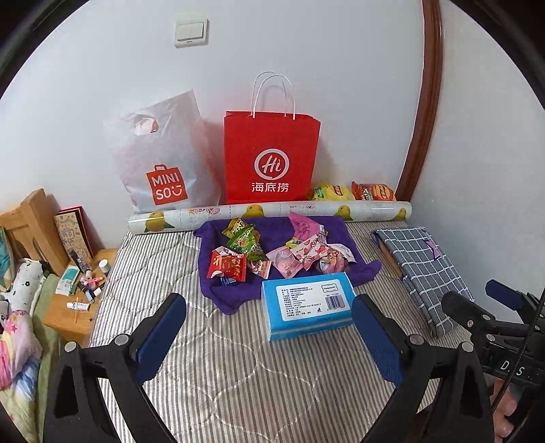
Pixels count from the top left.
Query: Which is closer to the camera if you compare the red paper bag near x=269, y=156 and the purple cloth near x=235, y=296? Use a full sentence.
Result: Of the red paper bag near x=269, y=156 and the purple cloth near x=235, y=296, nearest the camera position is the purple cloth.
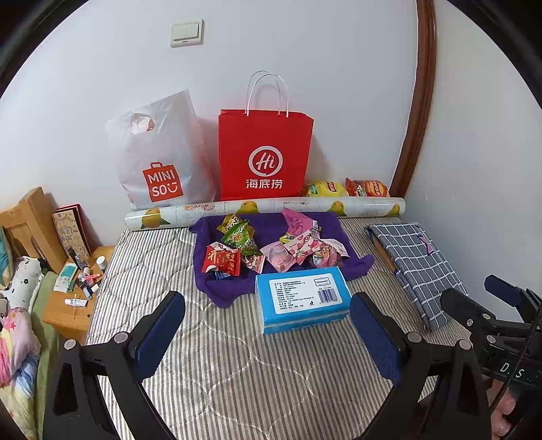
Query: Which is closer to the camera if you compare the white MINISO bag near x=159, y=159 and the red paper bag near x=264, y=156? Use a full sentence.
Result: Of the white MINISO bag near x=159, y=159 and the red paper bag near x=264, y=156, nearest the camera position is the white MINISO bag.
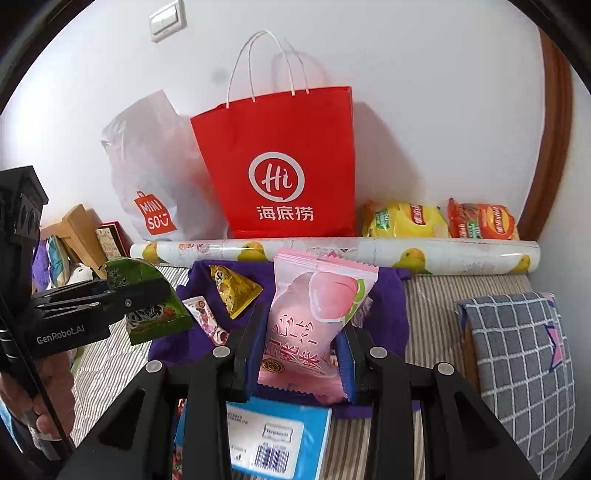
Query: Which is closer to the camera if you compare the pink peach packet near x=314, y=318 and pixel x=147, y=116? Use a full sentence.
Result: Of the pink peach packet near x=314, y=318 and pixel x=147, y=116, nearest the camera position is the pink peach packet near x=314, y=318.
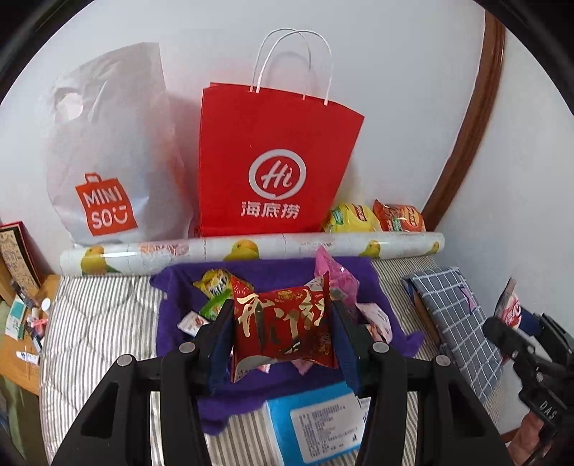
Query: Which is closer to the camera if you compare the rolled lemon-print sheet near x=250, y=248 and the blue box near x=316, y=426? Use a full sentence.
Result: Of the rolled lemon-print sheet near x=250, y=248 and the blue box near x=316, y=426, nearest the camera position is the blue box.
